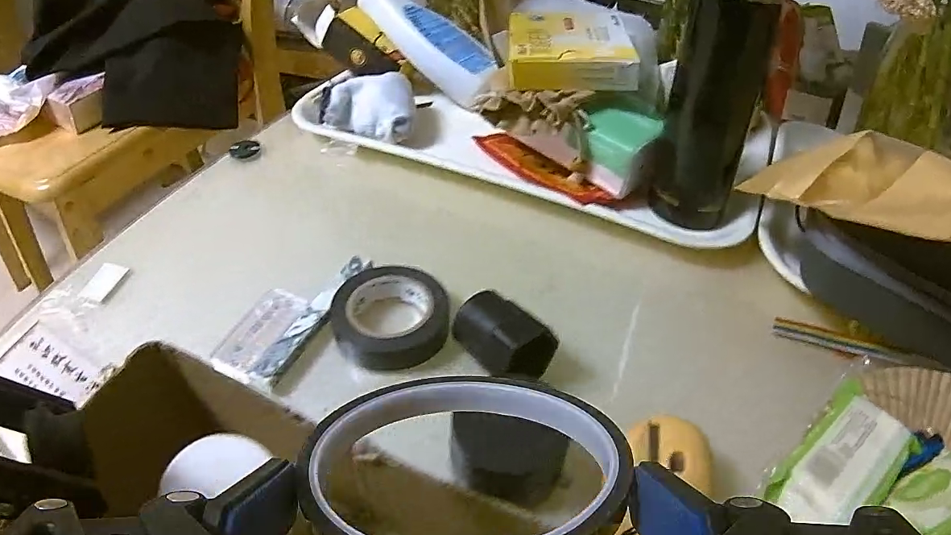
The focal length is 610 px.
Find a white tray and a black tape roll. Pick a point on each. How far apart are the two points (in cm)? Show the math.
White tray: pixel (448, 127), depth ≈ 52.9 cm
Black tape roll: pixel (403, 349), depth ≈ 33.8 cm
Gap across the image ≈ 19.3 cm
Depth gap = 52.9 − 33.8 = 19.1 cm
Total distance = √(gap across the image² + depth gap²) = √(19.3² + 19.1²) = 27.2 cm
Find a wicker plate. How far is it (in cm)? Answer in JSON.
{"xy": [931, 400], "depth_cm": 29.7}
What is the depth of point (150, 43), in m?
0.63
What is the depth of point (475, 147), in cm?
50.4
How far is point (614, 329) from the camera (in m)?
0.37
